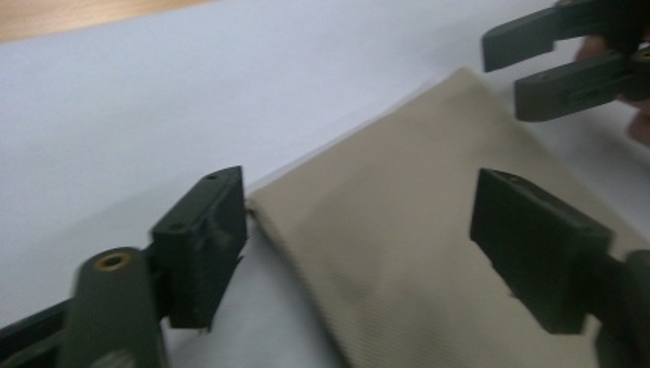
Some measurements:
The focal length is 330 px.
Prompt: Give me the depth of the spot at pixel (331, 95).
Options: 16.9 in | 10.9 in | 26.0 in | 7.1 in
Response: 7.1 in

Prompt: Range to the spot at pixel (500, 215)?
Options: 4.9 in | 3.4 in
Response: 3.4 in

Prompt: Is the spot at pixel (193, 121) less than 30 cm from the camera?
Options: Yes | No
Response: Yes

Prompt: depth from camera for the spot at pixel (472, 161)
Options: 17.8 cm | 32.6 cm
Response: 17.8 cm

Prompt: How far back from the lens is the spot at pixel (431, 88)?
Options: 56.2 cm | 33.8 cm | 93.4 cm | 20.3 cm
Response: 20.3 cm

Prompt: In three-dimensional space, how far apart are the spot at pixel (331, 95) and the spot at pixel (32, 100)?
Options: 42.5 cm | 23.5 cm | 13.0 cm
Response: 13.0 cm

